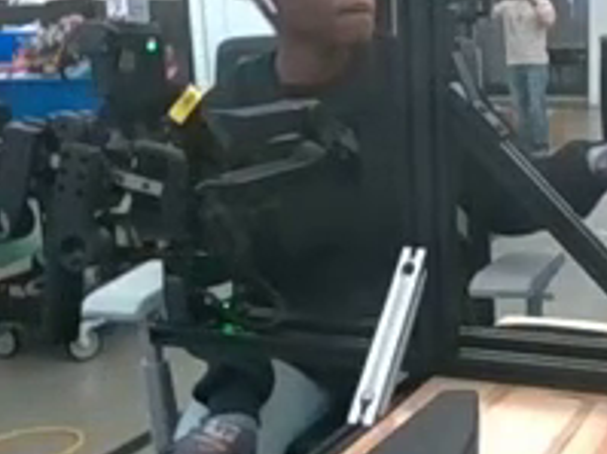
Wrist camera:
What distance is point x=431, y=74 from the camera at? 76.3 cm
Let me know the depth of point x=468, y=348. 82.5 cm
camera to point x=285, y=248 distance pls 92.0 cm
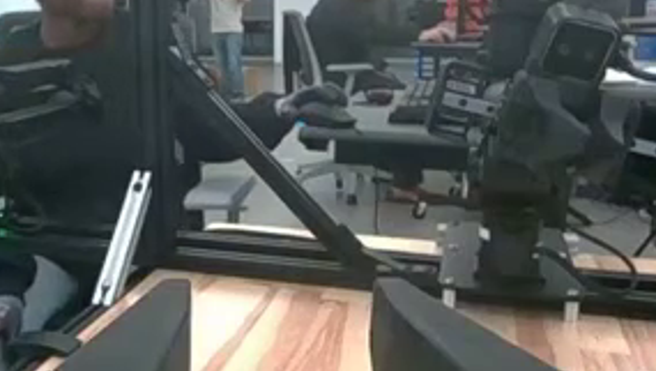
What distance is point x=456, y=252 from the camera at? 78.2 cm
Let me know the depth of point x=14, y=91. 86.8 cm
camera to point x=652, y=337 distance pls 68.3 cm
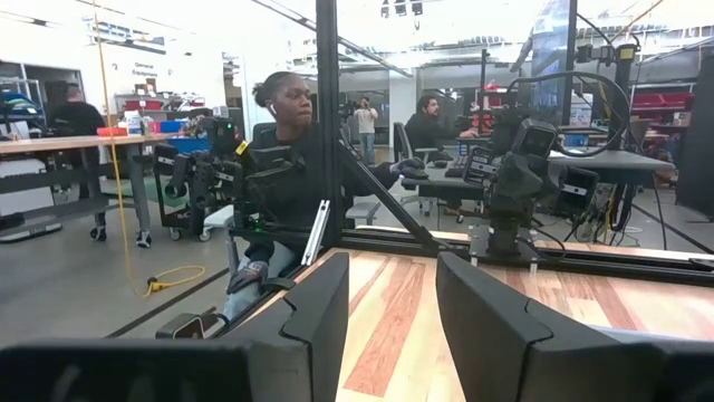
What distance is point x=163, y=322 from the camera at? 205.9 cm
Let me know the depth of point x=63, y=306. 222.7 cm
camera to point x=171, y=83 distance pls 482.8 cm
